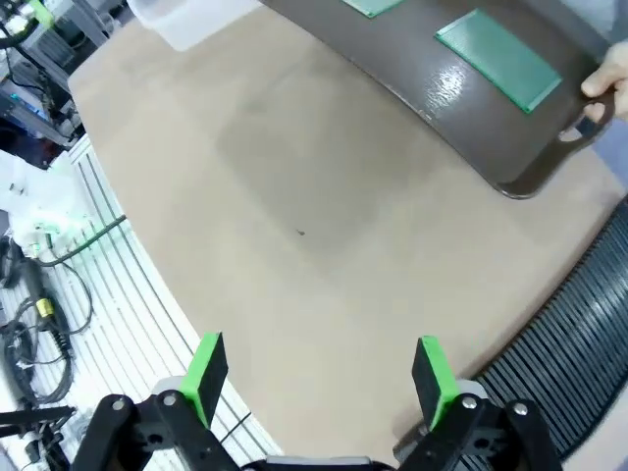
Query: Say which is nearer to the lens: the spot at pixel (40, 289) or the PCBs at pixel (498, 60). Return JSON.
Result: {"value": "PCBs at pixel (498, 60)"}
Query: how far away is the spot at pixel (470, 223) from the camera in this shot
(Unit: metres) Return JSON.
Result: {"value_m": 0.404}
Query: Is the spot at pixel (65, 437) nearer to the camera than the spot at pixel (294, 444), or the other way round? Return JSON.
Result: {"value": "spot at pixel (294, 444)"}
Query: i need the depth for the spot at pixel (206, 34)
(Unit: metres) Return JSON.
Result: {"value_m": 0.510}
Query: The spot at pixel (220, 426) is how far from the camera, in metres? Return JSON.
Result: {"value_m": 0.530}
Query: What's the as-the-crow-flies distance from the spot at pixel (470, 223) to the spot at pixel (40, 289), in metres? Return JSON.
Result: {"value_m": 0.815}
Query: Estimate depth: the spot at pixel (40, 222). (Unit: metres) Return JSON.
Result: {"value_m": 0.581}
